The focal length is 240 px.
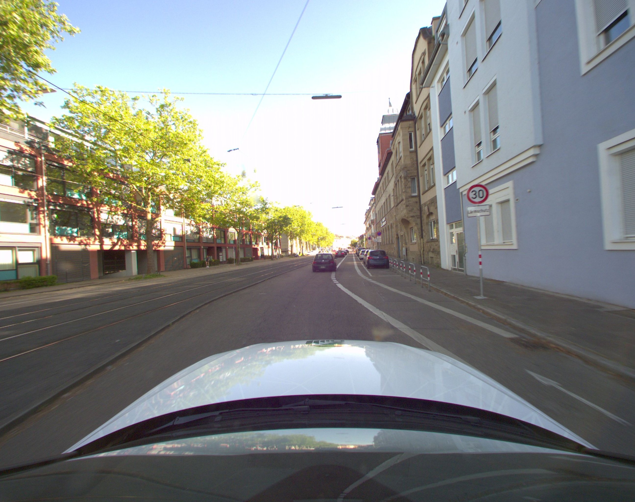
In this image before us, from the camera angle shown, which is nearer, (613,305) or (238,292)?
(613,305)

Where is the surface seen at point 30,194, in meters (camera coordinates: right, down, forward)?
(-21.27, -3.99, 17.32)

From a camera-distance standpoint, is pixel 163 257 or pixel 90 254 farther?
pixel 163 257

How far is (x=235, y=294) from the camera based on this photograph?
8692 mm

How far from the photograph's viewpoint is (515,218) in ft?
25.8

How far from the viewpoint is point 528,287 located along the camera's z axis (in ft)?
23.8

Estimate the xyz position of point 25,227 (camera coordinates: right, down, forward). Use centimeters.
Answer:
(-2137, -161, 1715)

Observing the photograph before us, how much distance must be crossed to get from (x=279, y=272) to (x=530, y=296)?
521 inches

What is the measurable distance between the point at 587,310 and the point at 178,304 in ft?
31.9

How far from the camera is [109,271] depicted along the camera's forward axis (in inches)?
1164

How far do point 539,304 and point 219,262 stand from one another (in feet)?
128

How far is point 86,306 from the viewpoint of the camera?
7817 millimetres

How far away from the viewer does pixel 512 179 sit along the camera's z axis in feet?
25.9

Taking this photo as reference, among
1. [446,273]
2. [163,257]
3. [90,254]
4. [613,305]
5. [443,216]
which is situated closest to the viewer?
[613,305]

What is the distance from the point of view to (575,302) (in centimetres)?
541

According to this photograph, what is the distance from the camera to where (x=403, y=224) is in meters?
22.4

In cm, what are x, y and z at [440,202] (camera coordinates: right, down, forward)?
(718, -281, 1437)

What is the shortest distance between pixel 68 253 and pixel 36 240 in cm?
225

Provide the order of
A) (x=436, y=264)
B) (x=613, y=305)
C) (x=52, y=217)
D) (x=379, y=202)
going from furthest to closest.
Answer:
(x=379, y=202), (x=52, y=217), (x=436, y=264), (x=613, y=305)

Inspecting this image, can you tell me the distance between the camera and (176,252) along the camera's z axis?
3153cm

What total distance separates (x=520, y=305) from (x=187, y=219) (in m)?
37.3

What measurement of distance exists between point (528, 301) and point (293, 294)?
651 cm

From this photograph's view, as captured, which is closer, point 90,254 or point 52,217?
point 52,217
